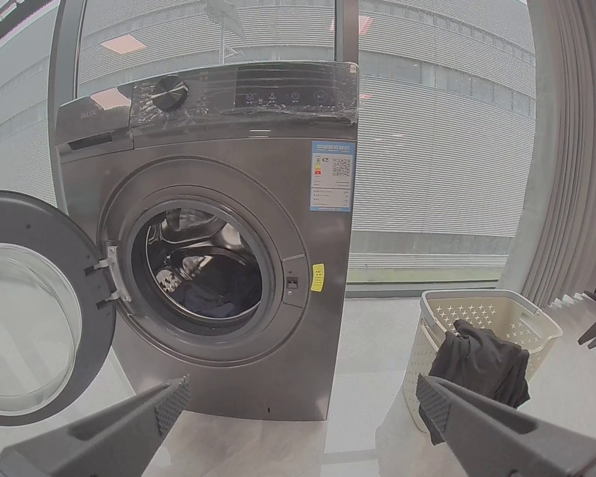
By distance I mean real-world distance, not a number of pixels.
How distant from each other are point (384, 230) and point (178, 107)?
3.565 feet

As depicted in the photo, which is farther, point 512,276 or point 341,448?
point 512,276

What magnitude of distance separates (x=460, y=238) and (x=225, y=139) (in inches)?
53.68

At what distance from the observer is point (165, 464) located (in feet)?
1.353

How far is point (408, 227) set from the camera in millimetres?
1202

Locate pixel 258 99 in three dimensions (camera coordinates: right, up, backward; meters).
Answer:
(-0.058, 0.207, -0.334)

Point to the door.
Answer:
[8, 311]

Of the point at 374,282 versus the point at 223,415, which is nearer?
the point at 223,415

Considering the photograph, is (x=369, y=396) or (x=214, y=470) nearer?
(x=214, y=470)

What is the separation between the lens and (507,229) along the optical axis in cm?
120.5

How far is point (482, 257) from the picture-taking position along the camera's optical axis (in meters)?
1.271

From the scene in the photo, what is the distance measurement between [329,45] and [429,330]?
3.984 ft

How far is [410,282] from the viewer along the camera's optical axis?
1305 mm

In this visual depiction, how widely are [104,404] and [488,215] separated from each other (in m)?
1.968

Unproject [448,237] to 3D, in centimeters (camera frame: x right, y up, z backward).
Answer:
(84.5, 1.9, -122.6)

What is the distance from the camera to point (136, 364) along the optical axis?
522 millimetres

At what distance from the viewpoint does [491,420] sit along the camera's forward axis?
4.7 cm

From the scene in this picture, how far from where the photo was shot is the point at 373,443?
0.503 metres
